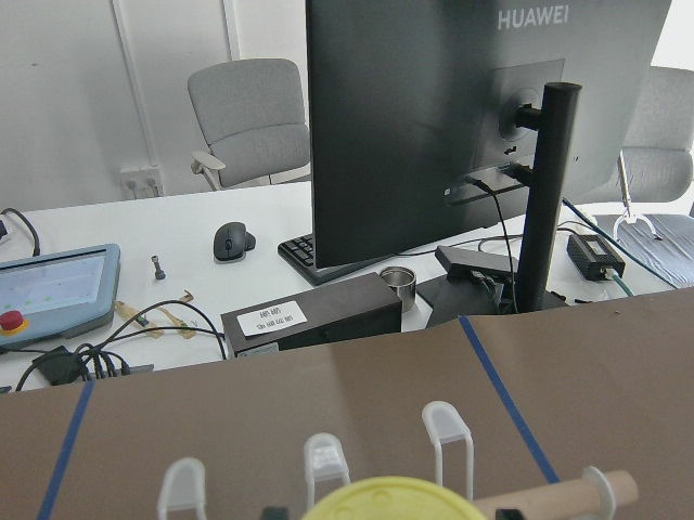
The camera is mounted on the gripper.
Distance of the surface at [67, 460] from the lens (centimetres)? 42.9
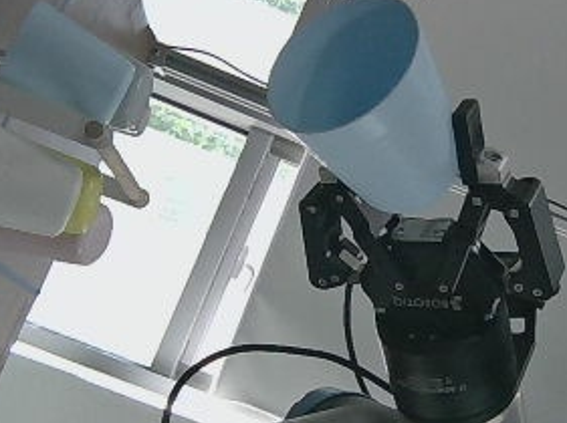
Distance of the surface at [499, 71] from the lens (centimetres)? 274.1
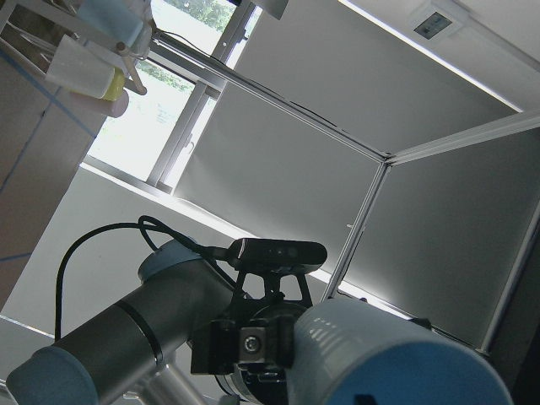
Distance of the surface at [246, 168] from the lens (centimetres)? 251.5
